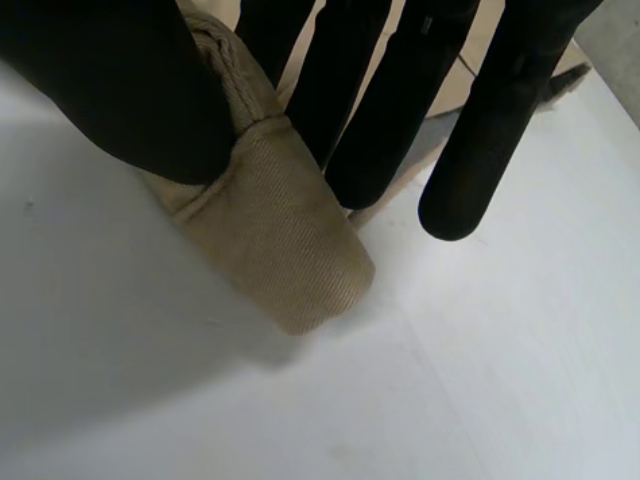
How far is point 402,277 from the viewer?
7.17 inches

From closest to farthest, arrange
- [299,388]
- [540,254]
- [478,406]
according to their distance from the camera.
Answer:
[299,388]
[478,406]
[540,254]

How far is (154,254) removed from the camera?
0.126m

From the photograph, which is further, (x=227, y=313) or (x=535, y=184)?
(x=535, y=184)

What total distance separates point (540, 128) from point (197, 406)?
0.317m

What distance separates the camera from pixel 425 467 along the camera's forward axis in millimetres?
148

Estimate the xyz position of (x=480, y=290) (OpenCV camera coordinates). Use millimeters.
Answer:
(62, 19, 209)

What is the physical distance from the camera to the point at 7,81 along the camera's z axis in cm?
12.3

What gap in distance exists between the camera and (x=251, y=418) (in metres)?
0.121

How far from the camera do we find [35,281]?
0.105 meters

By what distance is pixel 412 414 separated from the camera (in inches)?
6.10

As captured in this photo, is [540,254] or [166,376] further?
[540,254]

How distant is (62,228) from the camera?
0.375ft

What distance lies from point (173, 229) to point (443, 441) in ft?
0.323

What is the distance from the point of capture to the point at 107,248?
0.119 metres

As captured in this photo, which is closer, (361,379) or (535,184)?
(361,379)

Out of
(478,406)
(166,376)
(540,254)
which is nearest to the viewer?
(166,376)

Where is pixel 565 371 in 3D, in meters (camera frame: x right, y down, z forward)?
(0.099, 0.053, 0.221)

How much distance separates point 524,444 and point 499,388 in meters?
0.019

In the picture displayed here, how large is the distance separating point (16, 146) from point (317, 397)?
94 millimetres

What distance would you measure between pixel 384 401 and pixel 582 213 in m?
0.233

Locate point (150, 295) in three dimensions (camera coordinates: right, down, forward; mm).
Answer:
(-39, 13, 120)
